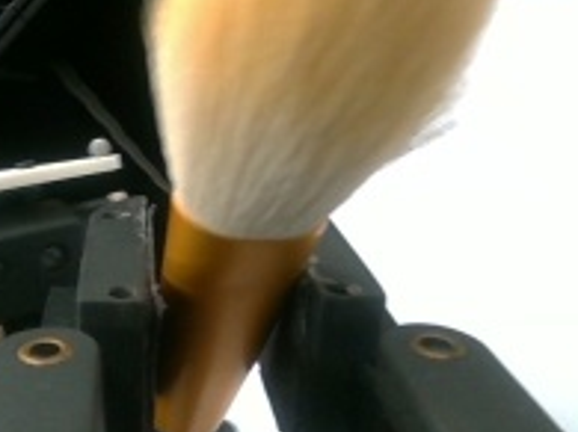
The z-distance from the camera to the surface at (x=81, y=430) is 5.8 centimeters.
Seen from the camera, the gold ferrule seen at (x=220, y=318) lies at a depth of 9.1 centimeters.
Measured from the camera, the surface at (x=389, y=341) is 8.3 centimeters away.
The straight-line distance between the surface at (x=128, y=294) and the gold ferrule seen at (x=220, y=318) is 1.5 centimeters.
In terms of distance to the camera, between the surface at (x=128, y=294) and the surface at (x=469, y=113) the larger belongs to the surface at (x=469, y=113).
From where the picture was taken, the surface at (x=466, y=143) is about 42.8 centimeters away.
